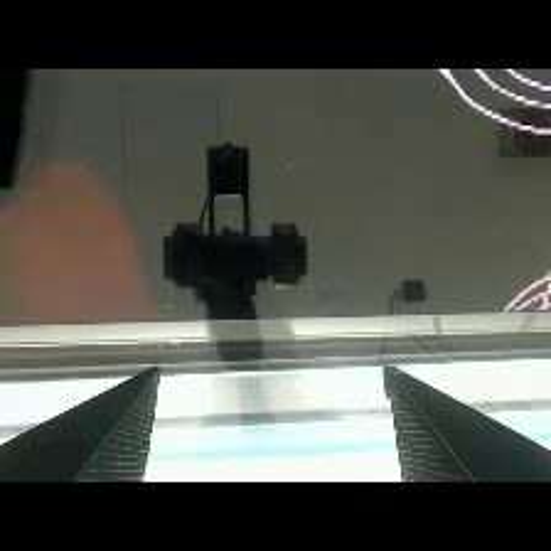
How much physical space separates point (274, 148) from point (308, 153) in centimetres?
1.9

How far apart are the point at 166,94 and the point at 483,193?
0.186 m

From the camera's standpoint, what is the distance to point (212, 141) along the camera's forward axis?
1.070ft

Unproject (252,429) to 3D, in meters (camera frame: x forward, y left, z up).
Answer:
(0.365, 0.003, -0.089)

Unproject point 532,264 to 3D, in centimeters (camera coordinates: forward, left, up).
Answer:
(34.8, -16.2, 1.2)

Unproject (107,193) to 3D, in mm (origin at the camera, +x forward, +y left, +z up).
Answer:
(329, 84, 51)

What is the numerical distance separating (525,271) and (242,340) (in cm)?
17.2

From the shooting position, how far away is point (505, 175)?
336 millimetres

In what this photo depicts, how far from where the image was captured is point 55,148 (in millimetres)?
323

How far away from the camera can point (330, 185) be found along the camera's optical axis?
333mm

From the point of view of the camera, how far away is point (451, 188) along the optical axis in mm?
336

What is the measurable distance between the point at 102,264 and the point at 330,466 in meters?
0.188

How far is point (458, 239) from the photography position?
34.3 cm

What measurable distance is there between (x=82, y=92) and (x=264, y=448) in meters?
0.234

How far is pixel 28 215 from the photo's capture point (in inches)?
12.99

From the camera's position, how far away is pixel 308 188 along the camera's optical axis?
333mm

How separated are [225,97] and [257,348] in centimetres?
14.5

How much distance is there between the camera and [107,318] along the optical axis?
34.6cm
